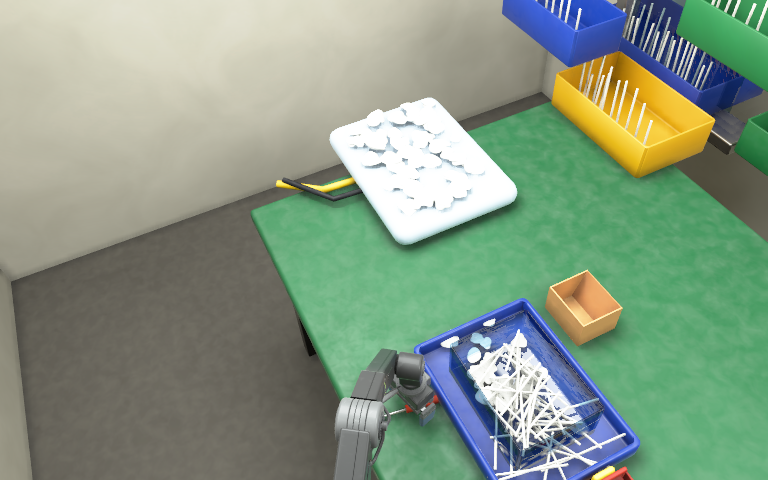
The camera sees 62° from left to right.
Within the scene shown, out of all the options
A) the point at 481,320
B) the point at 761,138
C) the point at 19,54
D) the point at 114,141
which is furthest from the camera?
the point at 114,141

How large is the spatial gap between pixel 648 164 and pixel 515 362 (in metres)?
0.86

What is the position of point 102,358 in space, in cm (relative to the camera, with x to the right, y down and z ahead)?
(-115.1, 48.5, 259.6)

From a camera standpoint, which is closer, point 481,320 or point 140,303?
point 481,320

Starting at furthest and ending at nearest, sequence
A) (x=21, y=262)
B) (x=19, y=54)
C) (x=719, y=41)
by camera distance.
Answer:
(x=21, y=262) > (x=19, y=54) > (x=719, y=41)

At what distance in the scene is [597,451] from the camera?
4.709ft

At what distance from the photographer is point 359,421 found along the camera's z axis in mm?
1032

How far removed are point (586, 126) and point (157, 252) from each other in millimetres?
1976

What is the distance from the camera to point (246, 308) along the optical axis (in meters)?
2.73

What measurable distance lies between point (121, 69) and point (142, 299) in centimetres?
97.9

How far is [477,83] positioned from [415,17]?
60.6 cm

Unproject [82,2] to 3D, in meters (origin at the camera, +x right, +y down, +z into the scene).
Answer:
(-1.065, -0.839, 2.241)

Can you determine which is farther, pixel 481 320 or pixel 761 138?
pixel 761 138

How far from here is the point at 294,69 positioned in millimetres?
2809

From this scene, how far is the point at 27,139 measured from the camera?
2485 millimetres

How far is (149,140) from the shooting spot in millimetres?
2726

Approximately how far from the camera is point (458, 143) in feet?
6.74

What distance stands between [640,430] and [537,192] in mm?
802

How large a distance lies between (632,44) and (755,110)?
556 mm

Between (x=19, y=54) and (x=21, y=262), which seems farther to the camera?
(x=21, y=262)

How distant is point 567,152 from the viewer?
6.956ft

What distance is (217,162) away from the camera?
296.1 cm

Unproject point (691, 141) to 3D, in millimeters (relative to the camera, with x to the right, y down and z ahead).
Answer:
(974, -312, 2009)
